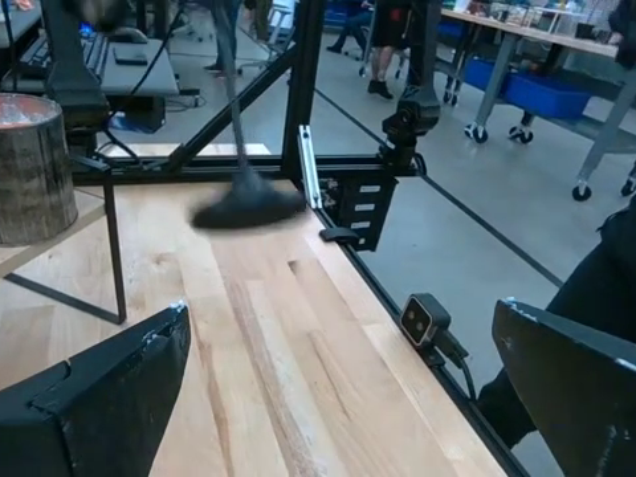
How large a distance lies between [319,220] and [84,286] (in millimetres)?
364

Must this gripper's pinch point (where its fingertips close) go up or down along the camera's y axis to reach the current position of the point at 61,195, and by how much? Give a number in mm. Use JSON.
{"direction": "up", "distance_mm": 52}

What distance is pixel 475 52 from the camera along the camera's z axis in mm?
4683

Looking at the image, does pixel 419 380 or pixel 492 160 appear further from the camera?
pixel 492 160

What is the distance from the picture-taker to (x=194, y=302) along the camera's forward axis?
49.5 cm

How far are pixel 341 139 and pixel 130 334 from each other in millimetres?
3596

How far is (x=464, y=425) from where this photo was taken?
1.353 feet

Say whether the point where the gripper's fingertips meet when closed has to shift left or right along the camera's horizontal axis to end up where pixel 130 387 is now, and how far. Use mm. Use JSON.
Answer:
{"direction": "left", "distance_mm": 39}

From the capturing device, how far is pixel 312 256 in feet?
2.020

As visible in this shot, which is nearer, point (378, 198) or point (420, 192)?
point (378, 198)

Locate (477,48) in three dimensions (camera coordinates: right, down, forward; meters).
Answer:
(1.703, -2.037, 4.667)

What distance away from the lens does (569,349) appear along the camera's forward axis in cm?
8.2

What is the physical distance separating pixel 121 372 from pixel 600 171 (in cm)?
483.8

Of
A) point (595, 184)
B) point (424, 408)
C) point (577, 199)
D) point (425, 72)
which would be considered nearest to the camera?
point (424, 408)

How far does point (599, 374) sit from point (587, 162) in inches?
158.31

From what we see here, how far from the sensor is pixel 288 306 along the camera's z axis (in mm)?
515

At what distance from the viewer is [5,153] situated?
266 mm

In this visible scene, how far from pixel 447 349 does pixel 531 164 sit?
400.6 cm

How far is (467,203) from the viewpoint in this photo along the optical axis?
2996 mm

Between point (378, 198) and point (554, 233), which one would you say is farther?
point (554, 233)

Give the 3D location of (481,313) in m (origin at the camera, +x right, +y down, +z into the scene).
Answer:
(0.749, 0.345, 2.000)

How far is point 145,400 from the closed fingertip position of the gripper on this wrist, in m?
0.049

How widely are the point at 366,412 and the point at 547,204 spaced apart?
3302 mm

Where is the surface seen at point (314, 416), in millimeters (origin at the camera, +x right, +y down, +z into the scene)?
(-4, 164, 392)

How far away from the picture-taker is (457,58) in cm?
475.7

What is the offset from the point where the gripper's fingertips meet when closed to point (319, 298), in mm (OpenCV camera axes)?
(-3, 55, 428)

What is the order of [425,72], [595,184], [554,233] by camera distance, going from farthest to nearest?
[595,184] → [554,233] → [425,72]
